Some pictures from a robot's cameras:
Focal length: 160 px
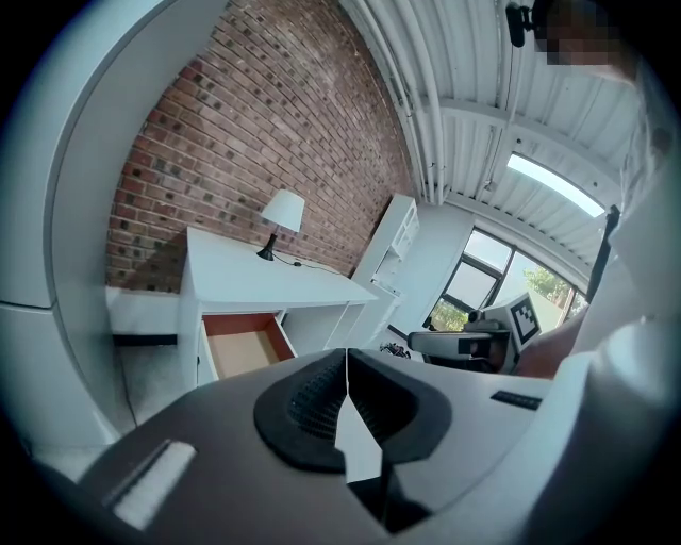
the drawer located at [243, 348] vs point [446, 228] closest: The drawer located at [243, 348].
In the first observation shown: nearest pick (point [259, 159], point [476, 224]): Point [259, 159].
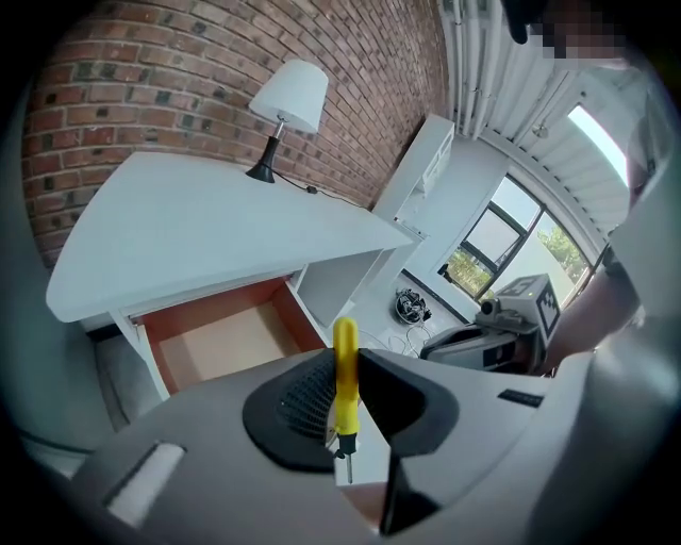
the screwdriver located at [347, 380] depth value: 0.10 m.
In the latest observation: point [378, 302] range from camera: 1.67 m.
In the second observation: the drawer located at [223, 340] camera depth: 0.28 m.
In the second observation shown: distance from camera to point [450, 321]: 2.22 m.
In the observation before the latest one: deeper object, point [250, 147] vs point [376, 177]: Point [376, 177].
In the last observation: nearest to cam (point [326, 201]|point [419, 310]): Point [326, 201].
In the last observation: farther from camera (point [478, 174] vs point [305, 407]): Point [478, 174].
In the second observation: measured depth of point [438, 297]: 2.59 m.
